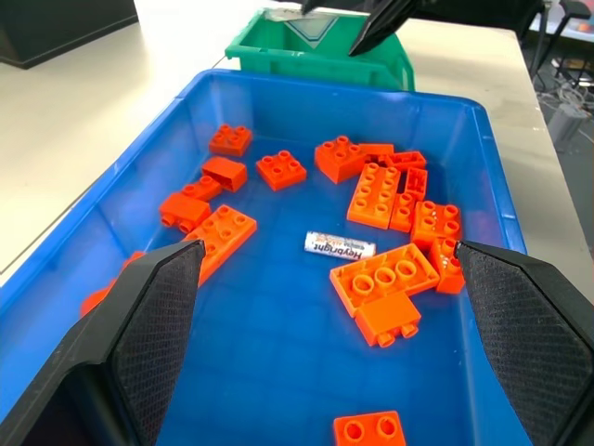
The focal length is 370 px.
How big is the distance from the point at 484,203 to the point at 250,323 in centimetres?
15.3

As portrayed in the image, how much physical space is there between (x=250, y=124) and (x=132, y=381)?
0.941 feet

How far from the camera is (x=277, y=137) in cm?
32.6

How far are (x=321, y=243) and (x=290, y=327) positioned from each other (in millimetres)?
57

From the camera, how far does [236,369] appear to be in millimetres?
190

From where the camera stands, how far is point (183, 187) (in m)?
0.273

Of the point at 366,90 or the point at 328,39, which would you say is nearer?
the point at 366,90

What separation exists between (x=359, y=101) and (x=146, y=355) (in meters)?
0.269

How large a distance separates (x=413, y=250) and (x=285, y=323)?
0.091 metres

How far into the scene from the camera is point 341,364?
0.629 feet

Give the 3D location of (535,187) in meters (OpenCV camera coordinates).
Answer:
(0.200, -0.032, 0.300)

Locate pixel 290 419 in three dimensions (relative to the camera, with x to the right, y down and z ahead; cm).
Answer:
(-0.2, 9.3, 17.4)

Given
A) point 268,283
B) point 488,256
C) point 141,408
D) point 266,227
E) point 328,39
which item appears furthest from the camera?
point 328,39

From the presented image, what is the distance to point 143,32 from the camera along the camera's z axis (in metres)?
0.541

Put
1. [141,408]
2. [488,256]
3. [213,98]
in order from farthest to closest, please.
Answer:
[213,98], [488,256], [141,408]

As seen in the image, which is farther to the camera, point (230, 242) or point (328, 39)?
point (328, 39)

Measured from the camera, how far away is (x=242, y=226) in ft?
0.791

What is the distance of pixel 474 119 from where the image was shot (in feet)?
0.868

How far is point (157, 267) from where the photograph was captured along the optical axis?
0.075 meters

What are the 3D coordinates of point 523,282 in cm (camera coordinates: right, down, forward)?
(4.6, 1.2, 7.3)

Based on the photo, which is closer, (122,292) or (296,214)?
(122,292)

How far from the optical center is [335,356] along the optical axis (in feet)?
0.639

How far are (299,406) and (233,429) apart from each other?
3.3cm
